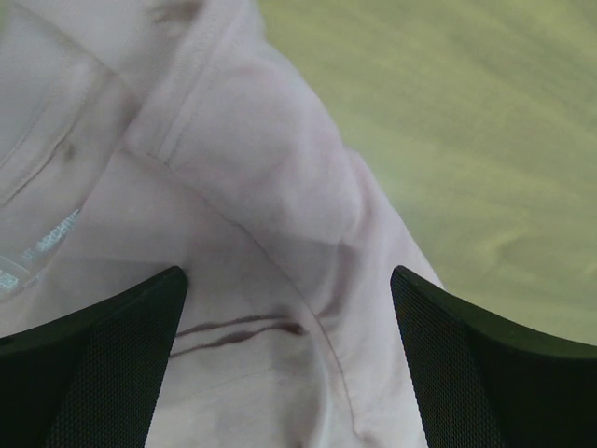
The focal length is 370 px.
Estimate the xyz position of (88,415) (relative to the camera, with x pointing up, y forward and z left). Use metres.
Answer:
(-0.043, 0.083, 0.049)

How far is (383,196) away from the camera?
180 mm

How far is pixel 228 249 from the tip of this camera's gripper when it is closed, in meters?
0.026

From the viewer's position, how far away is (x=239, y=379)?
0.161 meters

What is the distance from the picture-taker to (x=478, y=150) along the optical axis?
20.6 centimetres

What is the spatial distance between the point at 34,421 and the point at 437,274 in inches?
7.69

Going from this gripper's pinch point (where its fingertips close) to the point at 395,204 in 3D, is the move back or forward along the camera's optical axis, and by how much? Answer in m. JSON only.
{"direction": "forward", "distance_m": 0.042}

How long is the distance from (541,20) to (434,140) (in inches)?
3.86

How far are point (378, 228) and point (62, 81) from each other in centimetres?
14.0

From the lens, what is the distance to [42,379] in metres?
0.068

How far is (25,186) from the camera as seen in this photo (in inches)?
5.00

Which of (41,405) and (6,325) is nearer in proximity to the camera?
(41,405)

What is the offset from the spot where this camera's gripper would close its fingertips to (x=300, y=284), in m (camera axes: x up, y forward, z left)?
(-0.007, 0.019, -0.006)

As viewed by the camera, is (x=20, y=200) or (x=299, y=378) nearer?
(x=20, y=200)

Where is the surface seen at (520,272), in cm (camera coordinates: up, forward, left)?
(-2.9, 24.3, -14.7)

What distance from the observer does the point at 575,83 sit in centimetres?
22.7

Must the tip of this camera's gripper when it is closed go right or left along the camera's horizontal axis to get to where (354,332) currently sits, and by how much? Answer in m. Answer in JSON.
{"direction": "right", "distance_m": 0.033}

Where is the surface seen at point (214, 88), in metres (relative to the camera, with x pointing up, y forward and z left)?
(0.054, 0.139, 0.033)

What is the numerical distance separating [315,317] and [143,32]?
137mm

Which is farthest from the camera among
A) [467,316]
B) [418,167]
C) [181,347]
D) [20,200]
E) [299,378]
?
[418,167]

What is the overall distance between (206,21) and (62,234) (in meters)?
0.096

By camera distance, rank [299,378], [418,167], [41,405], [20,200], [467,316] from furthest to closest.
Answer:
[418,167] > [299,378] > [20,200] > [467,316] > [41,405]

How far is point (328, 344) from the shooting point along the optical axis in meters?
0.178

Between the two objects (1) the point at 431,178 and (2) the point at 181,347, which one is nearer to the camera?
(2) the point at 181,347

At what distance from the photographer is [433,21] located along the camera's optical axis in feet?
0.583

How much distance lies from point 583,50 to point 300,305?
23.3 centimetres

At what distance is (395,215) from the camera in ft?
0.600
